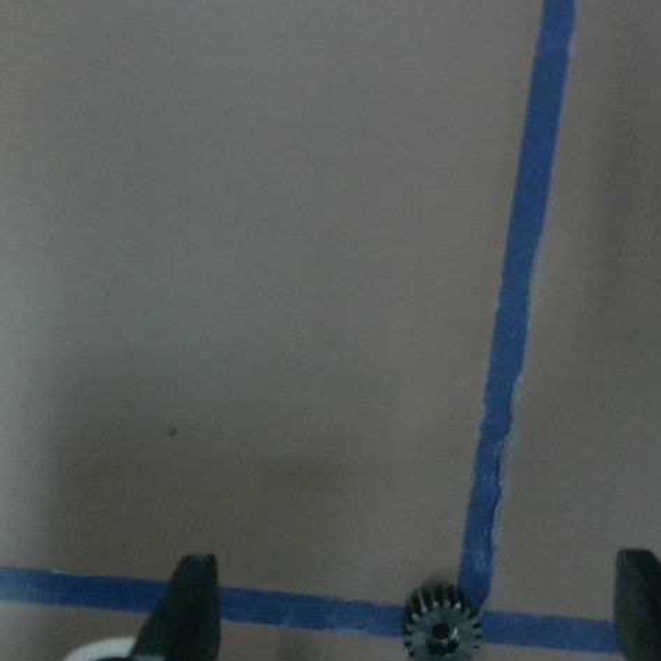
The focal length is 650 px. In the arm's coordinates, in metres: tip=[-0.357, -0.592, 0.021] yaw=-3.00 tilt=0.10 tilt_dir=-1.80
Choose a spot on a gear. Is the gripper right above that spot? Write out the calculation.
Gear: at (439, 623)
Where the gripper would land: (401, 528)
Offset right in the picture ≈ 0.010 m
Offset up in the picture ≈ -0.027 m
Picture right, in the arm's axes = (cos(yaw), sin(yaw)) = (cos(-3.00), sin(-3.00)) = (-0.990, -0.141)
Picture up, in the arm's axes = (-sin(yaw), cos(yaw)) = (0.141, -0.990)
Move = offset right × picture right + offset up × picture up = 0.010 × (-0.990, -0.141) + (-0.027) × (0.141, -0.990) = (-0.014, 0.025) m
Target = tip + move = (-0.357, -0.592) + (-0.014, 0.025) = (-0.371, -0.567) m
Length of the move = √((-0.014)² + 0.025²) = 0.029 m
Lined up (within 0.02 m)? 0.029 ≥ 0.02, so no
